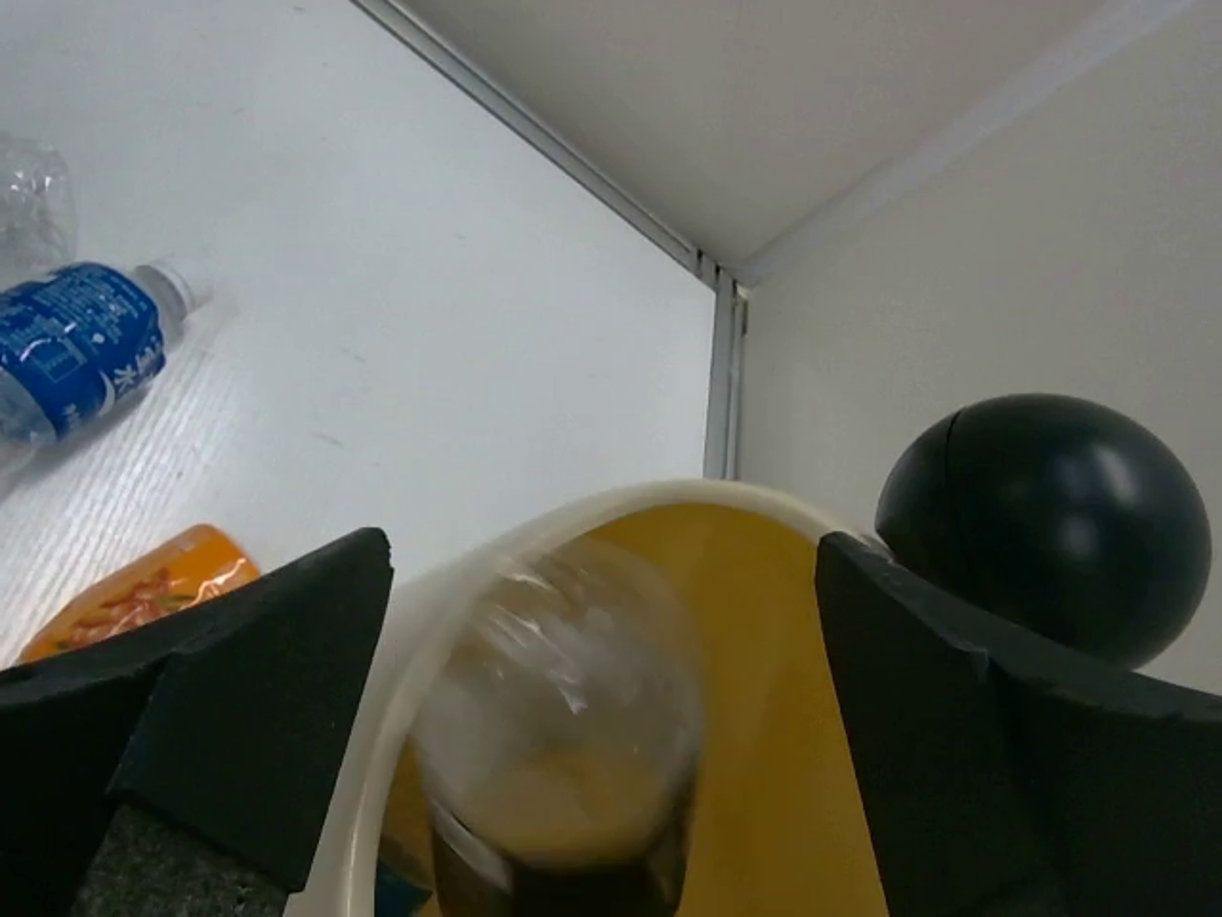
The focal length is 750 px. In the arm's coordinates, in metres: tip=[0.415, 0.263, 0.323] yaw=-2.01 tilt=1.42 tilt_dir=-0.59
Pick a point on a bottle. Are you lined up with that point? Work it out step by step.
Bottle: pixel (86, 329)
Spot straight below the gripper: (466, 600)
Error right in the picture ≈ -0.086 m
Error up in the picture ≈ 0.147 m
Picture right, in the arm's axes = (cos(yaw), sin(yaw)) = (cos(-2.01), sin(-2.01)) = (-0.425, -0.905)
Picture up, in the arm's axes = (-sin(yaw), cos(yaw)) = (0.905, -0.425)
Move = error right × picture right + error up × picture up = -0.086 × (-0.425, -0.905) + 0.147 × (0.905, -0.425) = (0.170, 0.015) m
New position = tip + move = (0.415, 0.263) + (0.170, 0.015) = (0.585, 0.278) m
Length of the move = √(0.170² + 0.015²) = 0.171 m
Lined up (within 0.02 m)? 0.171 ≥ 0.02, so no
